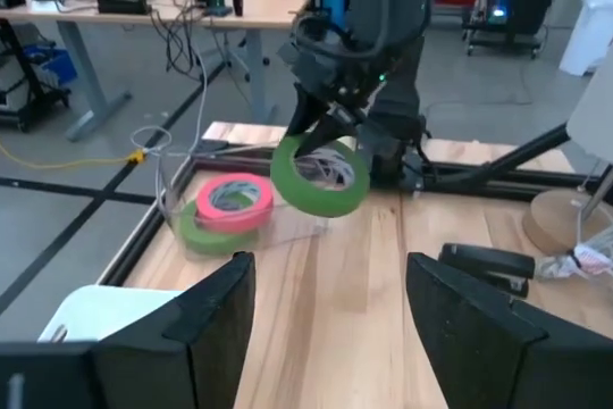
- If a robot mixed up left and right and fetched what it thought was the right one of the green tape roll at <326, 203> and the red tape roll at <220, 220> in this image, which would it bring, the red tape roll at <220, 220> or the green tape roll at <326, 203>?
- The red tape roll
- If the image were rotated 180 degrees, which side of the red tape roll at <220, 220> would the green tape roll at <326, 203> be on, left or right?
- Left
